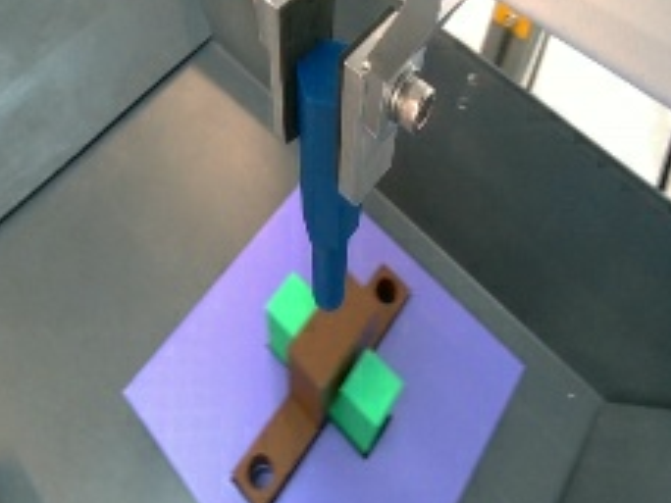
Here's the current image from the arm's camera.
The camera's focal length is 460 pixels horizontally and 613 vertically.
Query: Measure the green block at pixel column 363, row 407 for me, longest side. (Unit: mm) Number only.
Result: 55
